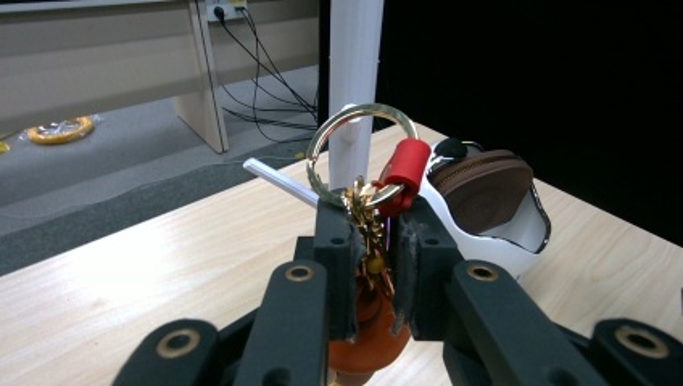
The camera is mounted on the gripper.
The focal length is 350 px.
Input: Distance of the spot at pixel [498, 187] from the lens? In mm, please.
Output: 290
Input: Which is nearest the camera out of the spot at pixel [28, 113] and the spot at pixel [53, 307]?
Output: spot at pixel [53, 307]
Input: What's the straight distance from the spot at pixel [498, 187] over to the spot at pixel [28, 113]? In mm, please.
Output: 1535
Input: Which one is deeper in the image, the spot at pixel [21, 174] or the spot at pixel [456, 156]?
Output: spot at pixel [21, 174]
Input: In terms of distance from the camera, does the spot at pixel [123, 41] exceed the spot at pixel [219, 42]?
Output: nope
